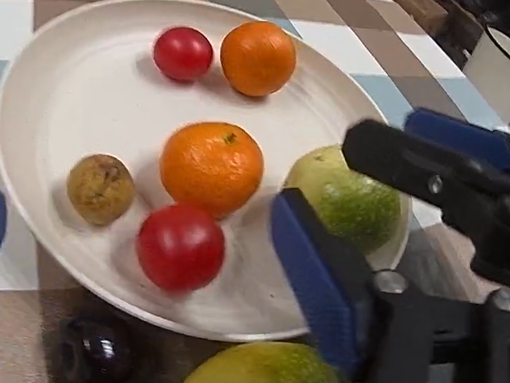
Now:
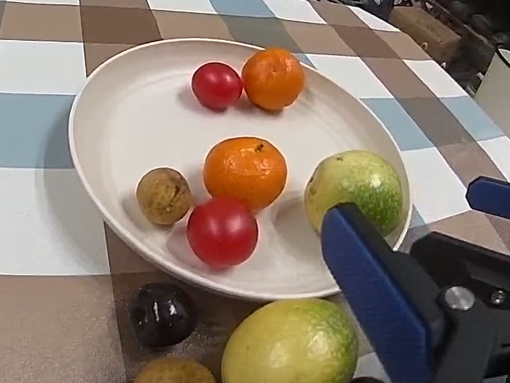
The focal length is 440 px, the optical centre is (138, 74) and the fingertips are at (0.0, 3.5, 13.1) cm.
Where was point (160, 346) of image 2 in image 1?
out of view
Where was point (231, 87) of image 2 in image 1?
[200, 57]
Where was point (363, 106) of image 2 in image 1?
[354, 83]
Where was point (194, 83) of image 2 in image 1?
[156, 50]
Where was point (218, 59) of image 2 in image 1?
[186, 23]
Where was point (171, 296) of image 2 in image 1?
[105, 329]
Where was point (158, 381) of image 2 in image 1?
out of view
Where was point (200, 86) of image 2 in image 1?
[162, 54]
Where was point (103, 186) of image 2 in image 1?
[35, 177]
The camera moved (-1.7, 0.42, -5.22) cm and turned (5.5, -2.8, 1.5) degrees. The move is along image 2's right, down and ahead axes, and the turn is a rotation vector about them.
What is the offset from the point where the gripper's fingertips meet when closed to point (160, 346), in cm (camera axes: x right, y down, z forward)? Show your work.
Same point in image 1: out of view, so can't triangulate
Depth by eye ~ 17.0 cm
Right of the camera ~ 1.0 cm
Down from the camera ~ 12.2 cm
From the fingertips = (right, down, depth) - fingertips = (1.0, 12.2, 17.0) - (0.0, 3.5, 13.1) = (1.0, 8.7, 3.9) cm
Would closing now pinch that exact spot? no
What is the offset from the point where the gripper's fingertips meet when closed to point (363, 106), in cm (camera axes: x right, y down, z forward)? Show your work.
Same point in image 1: (354, 83)
Lens distortion: too large to triangulate
Depth by eye ~ 31.5 cm
Right of the camera ~ 17.9 cm
Down from the camera ~ 2.6 cm
From the fingertips = (right, down, depth) - fingertips = (17.9, 2.6, 31.5) - (0.0, 3.5, 13.1) = (17.9, -0.9, 18.4) cm
Would closing now pinch that exact spot? no
